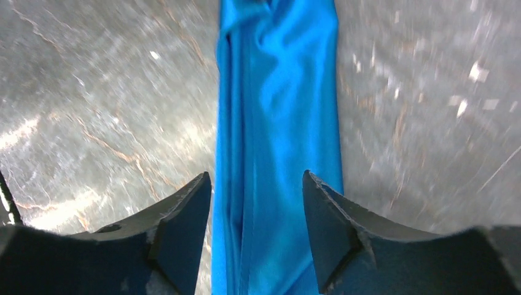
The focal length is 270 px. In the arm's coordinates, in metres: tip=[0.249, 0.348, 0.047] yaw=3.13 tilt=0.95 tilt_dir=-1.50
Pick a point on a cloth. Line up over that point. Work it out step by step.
Cloth: pixel (277, 123)
Spot straight below the gripper: (262, 175)
Gap right in the picture: about 0.011 m
Gap up in the picture: about 0.036 m
Picture right, in the arm's axes = (cos(yaw), sin(yaw)) = (cos(3.13), sin(3.13)) = (-1.000, 0.012)
Picture up, in the arm's axes = (-sin(yaw), cos(yaw)) = (-0.012, -1.000)
Move = gap right * picture right + gap up * picture up = 0.011 * (-1.000, 0.012) + 0.036 * (-0.012, -1.000) = (-0.011, -0.036) m
Target = tip + move = (0.249, 0.348) + (-0.011, -0.036) = (0.238, 0.312) m
Length of the move = sqrt((-0.011)^2 + (-0.036)^2) = 0.038 m
Lined up to begin with (within 0.02 m)? 0.038 >= 0.02, so no
